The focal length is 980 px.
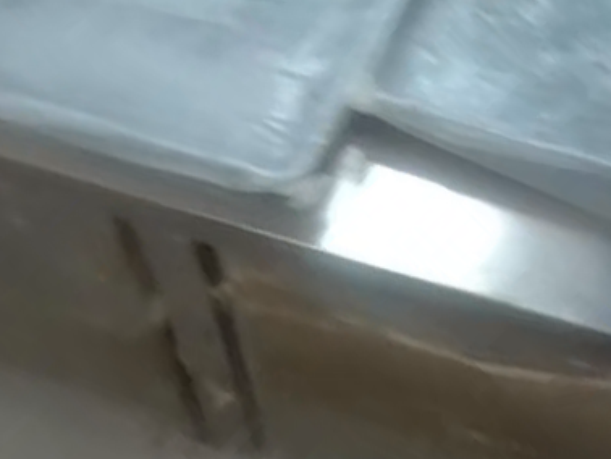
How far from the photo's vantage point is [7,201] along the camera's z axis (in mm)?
892

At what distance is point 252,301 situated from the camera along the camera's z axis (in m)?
0.895

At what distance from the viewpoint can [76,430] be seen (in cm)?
137.4

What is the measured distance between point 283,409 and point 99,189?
0.415 m

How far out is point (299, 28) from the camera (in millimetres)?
839

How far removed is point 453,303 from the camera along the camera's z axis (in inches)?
29.00

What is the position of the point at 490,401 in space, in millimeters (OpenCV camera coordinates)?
(166, 151, 887)

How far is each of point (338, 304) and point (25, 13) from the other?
14.43 inches

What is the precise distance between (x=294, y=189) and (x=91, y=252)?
27.6 cm

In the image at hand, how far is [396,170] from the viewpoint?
30.10 inches

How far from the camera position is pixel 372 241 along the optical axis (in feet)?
2.443

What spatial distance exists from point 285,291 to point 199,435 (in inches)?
21.95

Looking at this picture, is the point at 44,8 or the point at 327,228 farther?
the point at 44,8

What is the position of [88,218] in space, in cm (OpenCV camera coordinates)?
(-18.7, -1.1, 86.7)

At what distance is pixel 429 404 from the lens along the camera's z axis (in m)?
0.948

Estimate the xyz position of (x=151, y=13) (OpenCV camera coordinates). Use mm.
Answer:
(-135, -189, 853)

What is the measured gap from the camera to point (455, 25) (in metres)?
0.833

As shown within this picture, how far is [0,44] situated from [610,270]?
1.720ft

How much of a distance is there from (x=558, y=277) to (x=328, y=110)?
0.716 feet
